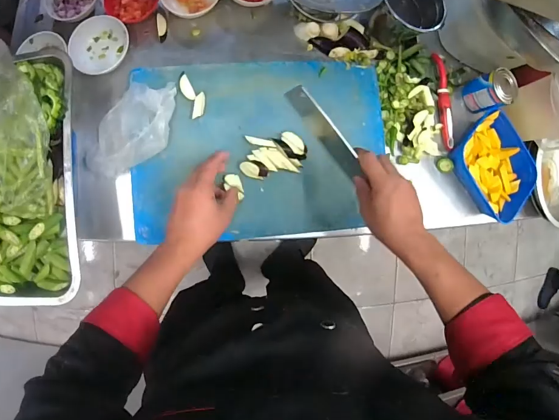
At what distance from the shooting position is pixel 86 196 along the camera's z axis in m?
0.584

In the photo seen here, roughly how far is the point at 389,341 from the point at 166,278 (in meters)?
1.476

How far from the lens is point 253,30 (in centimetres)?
62.9

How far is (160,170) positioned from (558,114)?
72.4 cm

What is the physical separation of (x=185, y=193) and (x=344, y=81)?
34.6cm

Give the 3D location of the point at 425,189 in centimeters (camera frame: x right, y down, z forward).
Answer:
(29.4, -3.6, 71.2)

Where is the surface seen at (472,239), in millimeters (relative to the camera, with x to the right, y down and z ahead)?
(986, 172, 1732)

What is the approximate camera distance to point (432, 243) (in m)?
0.453

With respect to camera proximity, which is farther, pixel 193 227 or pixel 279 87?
pixel 279 87

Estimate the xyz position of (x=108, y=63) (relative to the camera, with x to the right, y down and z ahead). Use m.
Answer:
(-0.299, -0.252, 0.567)

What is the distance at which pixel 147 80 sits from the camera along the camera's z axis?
0.575m

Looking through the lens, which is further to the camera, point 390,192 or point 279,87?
point 279,87

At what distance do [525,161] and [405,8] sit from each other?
41.5cm

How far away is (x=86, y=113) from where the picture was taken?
0.576 m

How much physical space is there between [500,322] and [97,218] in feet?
2.031

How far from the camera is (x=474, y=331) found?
0.369 metres

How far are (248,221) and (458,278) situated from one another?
0.345 metres

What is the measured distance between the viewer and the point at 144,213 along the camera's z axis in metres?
0.584

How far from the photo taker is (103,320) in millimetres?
403

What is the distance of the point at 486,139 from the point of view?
68.7 cm
